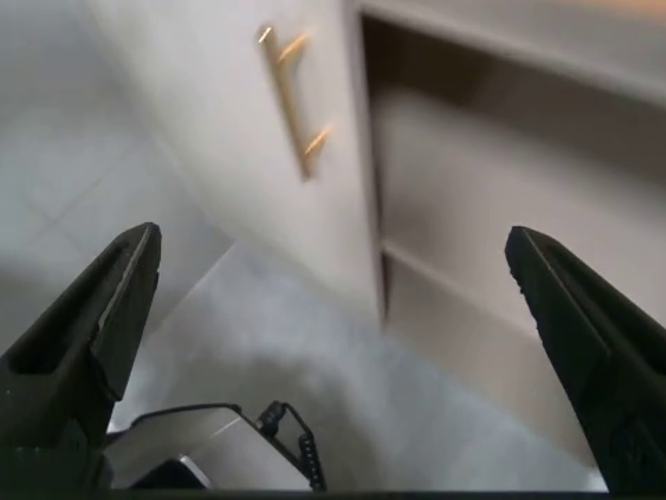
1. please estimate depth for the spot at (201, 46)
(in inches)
15.9in, roughly.
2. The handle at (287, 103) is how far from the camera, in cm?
Roughly 36.6cm.
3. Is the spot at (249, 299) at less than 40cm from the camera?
No.
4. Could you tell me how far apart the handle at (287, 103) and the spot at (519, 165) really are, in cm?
approx 24.2cm
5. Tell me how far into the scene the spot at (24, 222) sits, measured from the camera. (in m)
Looks like 0.617m.
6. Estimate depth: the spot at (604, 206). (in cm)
Approximately 42.9cm.
